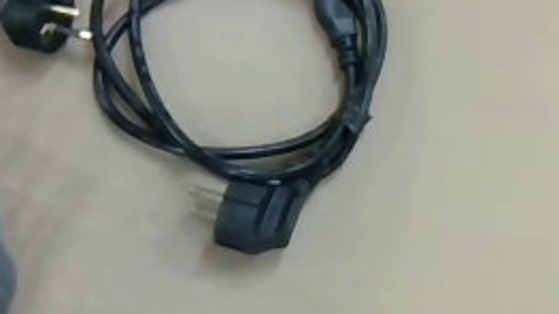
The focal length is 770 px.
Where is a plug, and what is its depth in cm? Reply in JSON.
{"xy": [256, 215], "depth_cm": 36.7}
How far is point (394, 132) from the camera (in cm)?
41.4
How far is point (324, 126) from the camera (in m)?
0.403
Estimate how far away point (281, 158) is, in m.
0.404
